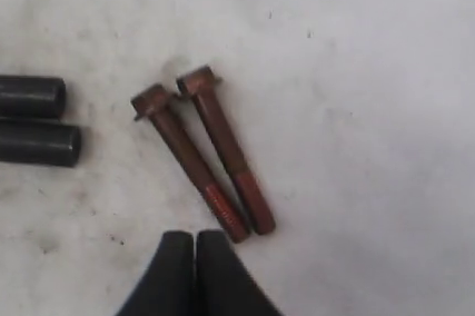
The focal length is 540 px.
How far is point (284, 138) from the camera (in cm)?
23.0
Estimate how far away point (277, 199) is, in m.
0.23
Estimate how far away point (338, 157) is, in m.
0.23
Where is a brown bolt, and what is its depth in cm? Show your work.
Position in the image: (152, 104)
Edge pixels: (145, 90), (226, 231)
Size in pixels = √((226 - 145)² + (231 - 90)²) = 163 px
Real size ≈ 6.6 cm
Distance from the camera = focal length · real size / size in pixels = 540 · 6.6 / 163 = 21.9 cm
